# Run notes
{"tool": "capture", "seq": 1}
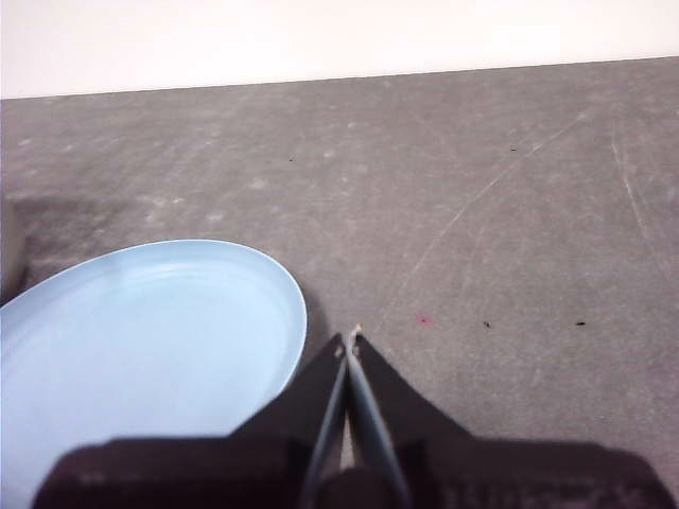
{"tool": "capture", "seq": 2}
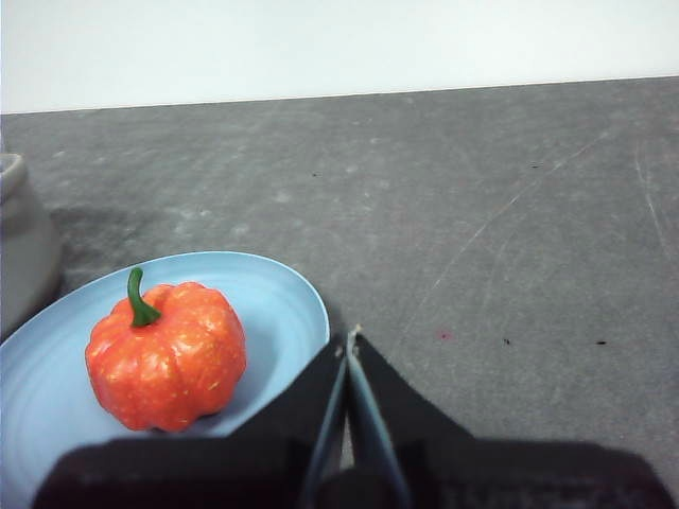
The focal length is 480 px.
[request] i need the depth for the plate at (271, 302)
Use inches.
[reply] 12.9
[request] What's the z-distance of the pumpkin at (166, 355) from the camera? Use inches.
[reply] 9.0
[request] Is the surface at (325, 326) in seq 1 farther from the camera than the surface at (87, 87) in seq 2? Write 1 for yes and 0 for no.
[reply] 0
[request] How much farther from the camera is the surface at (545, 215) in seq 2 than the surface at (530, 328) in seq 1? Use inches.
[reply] 4.6
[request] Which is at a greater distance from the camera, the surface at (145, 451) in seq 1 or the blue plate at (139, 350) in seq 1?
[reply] blue plate at (139, 350) in seq 1
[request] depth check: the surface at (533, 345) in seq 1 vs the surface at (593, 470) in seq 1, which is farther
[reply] surface at (533, 345) in seq 1
